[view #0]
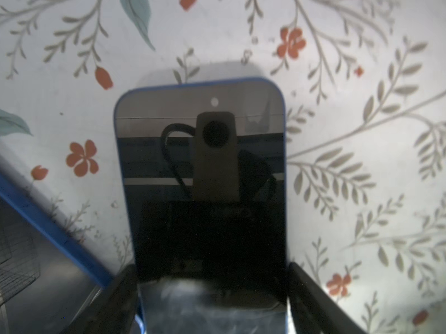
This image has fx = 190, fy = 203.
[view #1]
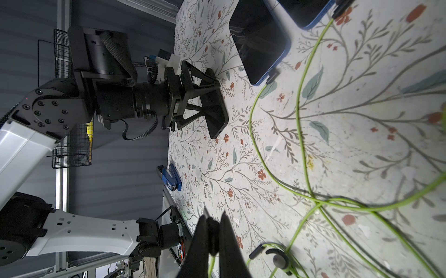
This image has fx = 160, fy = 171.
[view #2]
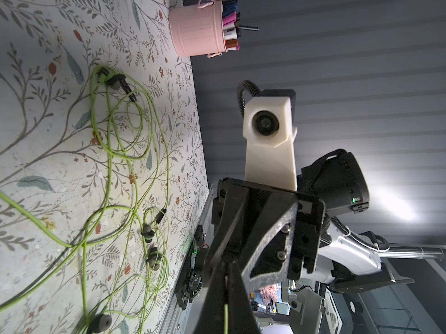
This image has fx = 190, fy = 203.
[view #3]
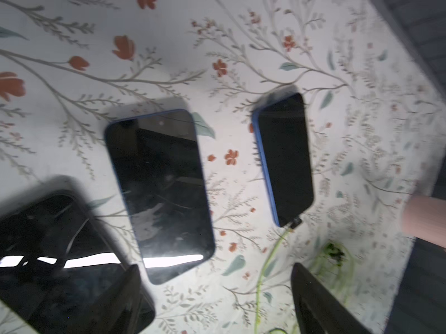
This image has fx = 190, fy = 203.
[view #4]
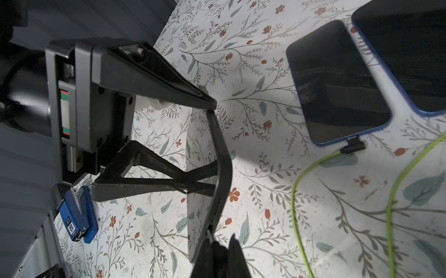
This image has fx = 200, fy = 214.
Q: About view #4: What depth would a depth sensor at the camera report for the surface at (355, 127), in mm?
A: approximately 189 millimetres
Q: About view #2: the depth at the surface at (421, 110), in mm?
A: approximately 562 millimetres
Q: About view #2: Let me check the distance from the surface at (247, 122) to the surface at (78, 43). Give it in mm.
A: approximately 192 millimetres
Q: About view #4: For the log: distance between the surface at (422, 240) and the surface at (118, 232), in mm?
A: approximately 384 millimetres
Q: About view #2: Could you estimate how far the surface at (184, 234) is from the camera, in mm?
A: approximately 454 millimetres
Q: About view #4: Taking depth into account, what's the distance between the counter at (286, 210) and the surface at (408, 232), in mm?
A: approximately 92 millimetres
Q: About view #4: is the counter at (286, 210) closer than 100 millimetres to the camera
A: no
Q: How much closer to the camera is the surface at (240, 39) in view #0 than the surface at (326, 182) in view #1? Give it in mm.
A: 68 millimetres
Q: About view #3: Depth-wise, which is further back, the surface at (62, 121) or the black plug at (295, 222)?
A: the black plug at (295, 222)
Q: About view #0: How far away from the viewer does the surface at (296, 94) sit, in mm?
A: approximately 87 millimetres
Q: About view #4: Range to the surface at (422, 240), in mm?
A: approximately 142 millimetres
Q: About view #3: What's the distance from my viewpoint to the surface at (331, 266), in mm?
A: approximately 336 millimetres
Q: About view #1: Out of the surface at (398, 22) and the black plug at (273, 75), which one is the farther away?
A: the black plug at (273, 75)
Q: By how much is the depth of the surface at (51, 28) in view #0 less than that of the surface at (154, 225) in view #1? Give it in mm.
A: 390 millimetres
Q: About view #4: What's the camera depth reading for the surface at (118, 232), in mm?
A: approximately 334 millimetres
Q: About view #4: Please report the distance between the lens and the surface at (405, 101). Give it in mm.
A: approximately 181 millimetres
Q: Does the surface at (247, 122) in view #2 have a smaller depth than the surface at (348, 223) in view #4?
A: yes
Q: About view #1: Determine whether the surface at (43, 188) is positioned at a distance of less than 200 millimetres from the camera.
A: no
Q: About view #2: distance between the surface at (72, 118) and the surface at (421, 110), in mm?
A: approximately 845 millimetres
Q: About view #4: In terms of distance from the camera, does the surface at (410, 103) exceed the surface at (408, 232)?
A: yes
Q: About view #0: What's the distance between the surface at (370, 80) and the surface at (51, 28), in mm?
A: approximately 143 millimetres
